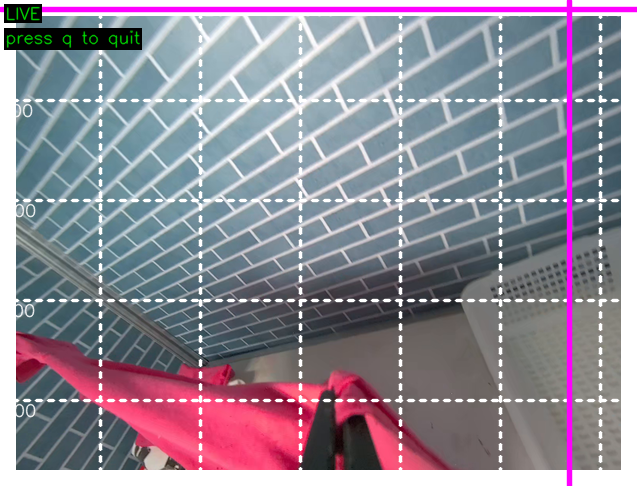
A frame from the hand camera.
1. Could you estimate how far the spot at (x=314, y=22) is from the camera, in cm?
Somewhere near 34.3 cm.
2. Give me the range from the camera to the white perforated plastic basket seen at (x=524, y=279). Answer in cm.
The camera is 40.6 cm from the white perforated plastic basket seen at (x=524, y=279).
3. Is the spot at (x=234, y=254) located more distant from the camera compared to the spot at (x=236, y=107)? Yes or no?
Yes
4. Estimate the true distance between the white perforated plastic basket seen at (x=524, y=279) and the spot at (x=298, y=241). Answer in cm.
Around 40.4 cm.
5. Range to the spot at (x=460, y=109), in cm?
Around 35.8 cm.
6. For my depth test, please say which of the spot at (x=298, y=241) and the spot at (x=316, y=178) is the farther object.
The spot at (x=298, y=241) is deeper.
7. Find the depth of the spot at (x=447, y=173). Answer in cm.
It's 40.9 cm away.
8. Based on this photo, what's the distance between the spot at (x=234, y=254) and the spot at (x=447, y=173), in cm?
It comes to 46.4 cm.
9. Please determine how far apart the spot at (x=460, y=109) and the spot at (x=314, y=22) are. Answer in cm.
Estimated: 21.8 cm.
